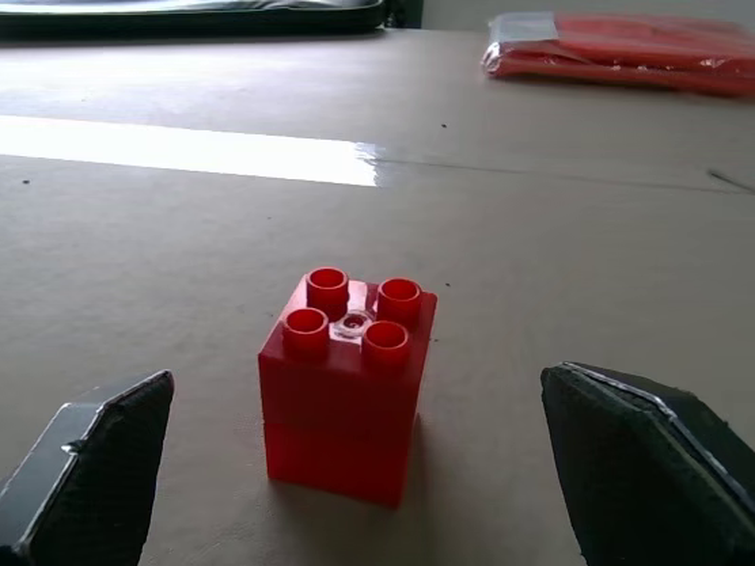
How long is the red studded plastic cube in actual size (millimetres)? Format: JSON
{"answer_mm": 51}

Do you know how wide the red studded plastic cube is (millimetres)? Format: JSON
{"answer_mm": 34}

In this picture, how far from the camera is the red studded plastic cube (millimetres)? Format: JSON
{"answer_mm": 113}

